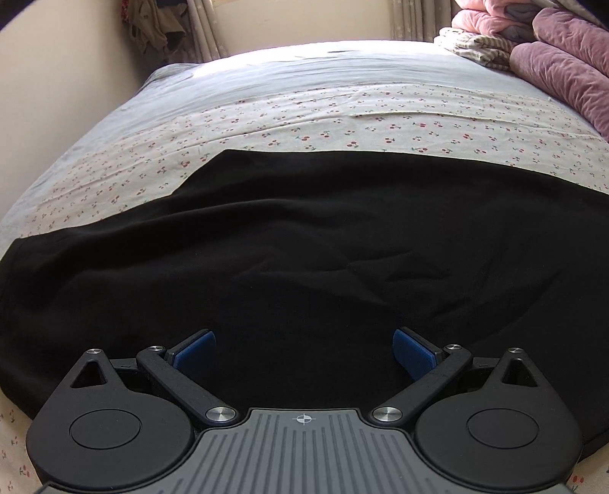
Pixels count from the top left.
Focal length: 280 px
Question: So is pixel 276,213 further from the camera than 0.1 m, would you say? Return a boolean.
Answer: true

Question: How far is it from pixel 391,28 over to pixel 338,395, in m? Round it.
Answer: I get 2.49 m.

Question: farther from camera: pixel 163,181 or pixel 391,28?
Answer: It's pixel 391,28.

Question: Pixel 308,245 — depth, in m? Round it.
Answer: Depth: 0.19 m.

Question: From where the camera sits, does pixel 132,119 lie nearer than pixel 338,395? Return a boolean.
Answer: false

